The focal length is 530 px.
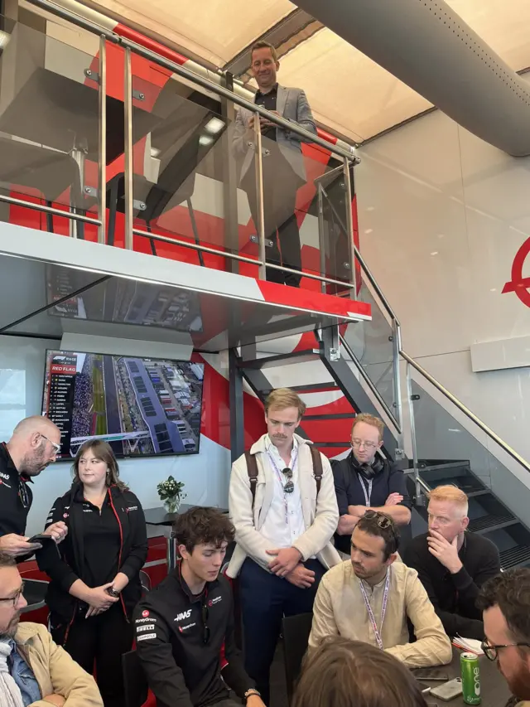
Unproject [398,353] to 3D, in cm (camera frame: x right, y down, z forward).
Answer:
(120, 0, 479)

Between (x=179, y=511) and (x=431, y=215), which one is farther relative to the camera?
(x=431, y=215)

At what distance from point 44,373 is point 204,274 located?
180 centimetres

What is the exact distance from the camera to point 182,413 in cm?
472

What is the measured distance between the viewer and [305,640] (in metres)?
2.31

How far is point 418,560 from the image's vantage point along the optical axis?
8.78 ft

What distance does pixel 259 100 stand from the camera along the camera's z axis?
3.99 meters

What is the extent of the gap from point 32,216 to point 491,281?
485cm

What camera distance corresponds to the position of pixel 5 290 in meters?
2.76

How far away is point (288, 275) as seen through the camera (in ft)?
11.2

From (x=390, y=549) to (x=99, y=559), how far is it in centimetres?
142

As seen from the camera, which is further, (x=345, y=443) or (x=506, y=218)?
(x=506, y=218)

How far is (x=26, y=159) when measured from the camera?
2.35m

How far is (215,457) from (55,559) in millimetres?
2544

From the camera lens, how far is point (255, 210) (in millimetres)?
3252

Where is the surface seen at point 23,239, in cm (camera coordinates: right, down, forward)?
(-99, -47, 219)

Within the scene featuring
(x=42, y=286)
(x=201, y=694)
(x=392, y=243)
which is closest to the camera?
(x=201, y=694)

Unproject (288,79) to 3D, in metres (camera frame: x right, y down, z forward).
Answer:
(0.27, -3.12, 6.04)

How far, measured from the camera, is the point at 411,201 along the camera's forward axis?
21.8 feet

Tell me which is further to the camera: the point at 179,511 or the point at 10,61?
the point at 179,511

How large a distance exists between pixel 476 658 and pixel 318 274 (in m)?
2.49

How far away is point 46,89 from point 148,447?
2.83 m

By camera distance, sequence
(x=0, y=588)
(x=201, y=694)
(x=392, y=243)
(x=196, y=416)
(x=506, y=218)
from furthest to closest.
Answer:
(x=392, y=243), (x=506, y=218), (x=196, y=416), (x=201, y=694), (x=0, y=588)
